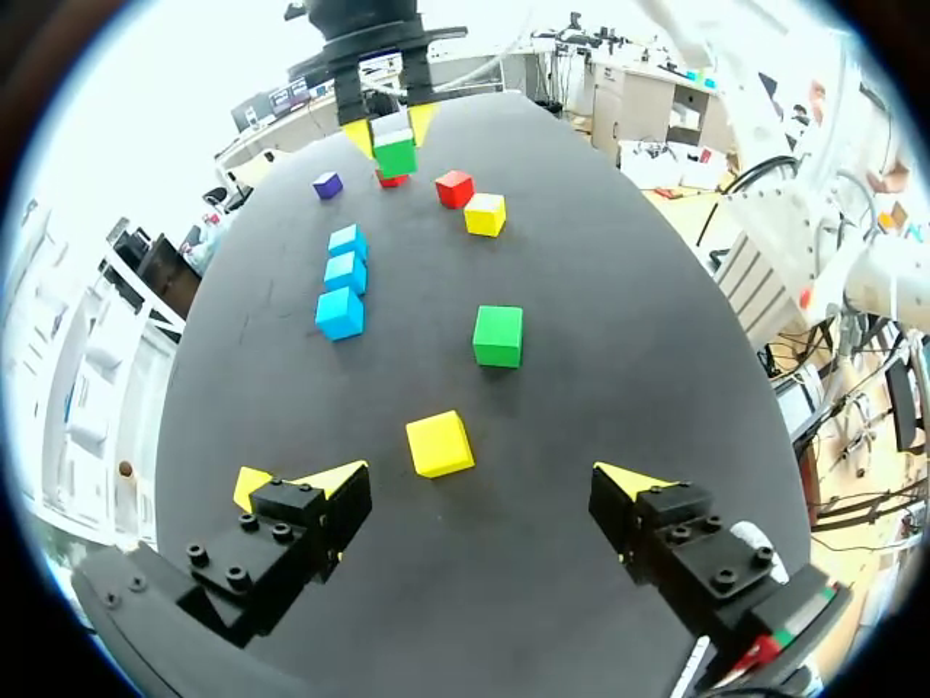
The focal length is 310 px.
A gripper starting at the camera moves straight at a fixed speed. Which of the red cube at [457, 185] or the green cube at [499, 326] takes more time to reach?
The red cube

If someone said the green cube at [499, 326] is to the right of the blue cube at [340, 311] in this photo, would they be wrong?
No

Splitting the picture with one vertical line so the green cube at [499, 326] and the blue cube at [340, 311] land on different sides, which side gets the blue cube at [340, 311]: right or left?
Left

